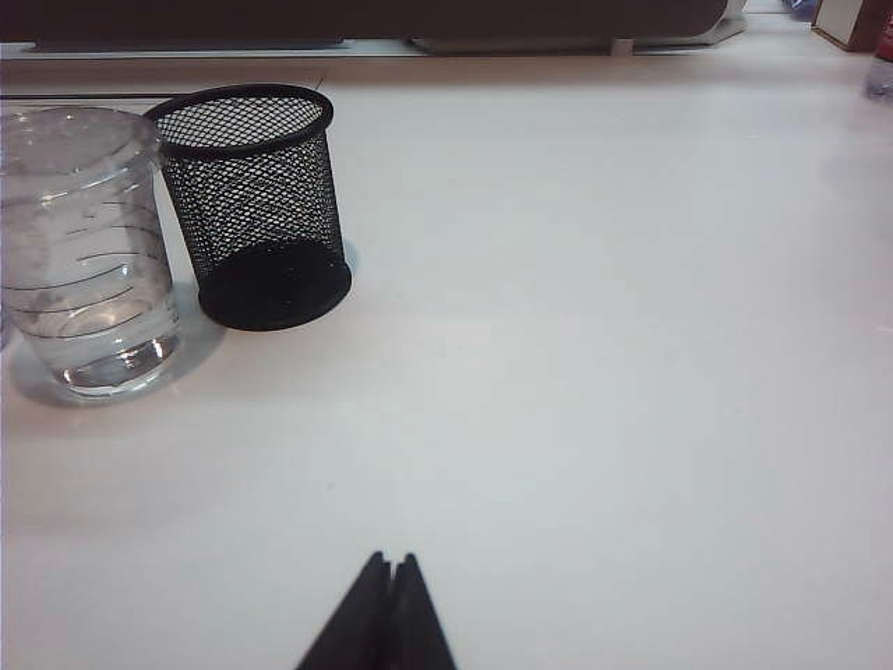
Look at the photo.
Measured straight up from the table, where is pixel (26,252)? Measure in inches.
3.2 inches
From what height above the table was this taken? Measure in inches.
8.0 inches
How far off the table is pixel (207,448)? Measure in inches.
0.0 inches
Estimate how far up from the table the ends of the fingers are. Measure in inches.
4.5 inches
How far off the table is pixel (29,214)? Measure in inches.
3.8 inches
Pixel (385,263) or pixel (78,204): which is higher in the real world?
Pixel (78,204)
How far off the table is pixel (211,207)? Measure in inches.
2.7 inches
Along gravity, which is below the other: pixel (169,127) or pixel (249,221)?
Pixel (249,221)
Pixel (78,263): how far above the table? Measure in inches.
2.8 inches
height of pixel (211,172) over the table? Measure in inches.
3.4 inches
